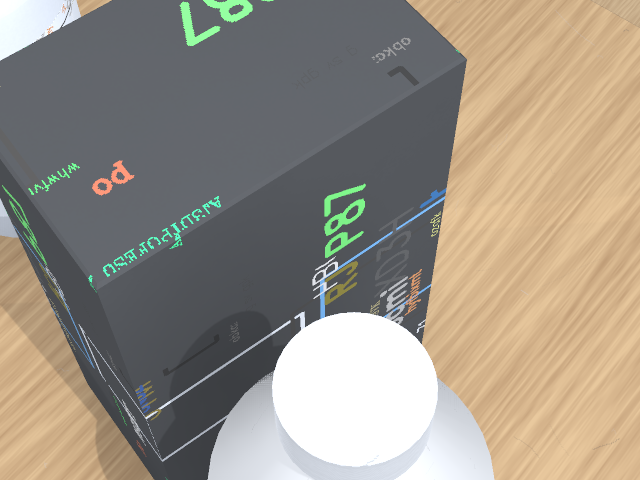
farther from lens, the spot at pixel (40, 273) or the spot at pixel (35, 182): the spot at pixel (40, 273)
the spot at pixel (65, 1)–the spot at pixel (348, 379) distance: 20 centimetres
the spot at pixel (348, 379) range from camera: 21 centimetres
